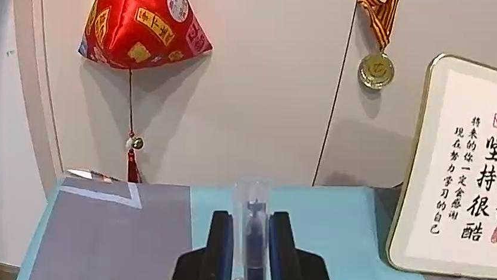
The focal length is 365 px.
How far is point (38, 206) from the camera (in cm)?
63.8
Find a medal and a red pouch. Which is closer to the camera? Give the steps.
Medal: pixel (376, 67), depth ≈ 60.6 cm
Red pouch: pixel (143, 11), depth ≈ 41.0 cm
Comparison: 41.0 < 60.6
Closer to the camera: red pouch
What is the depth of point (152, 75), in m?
0.59
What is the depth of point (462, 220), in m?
0.35
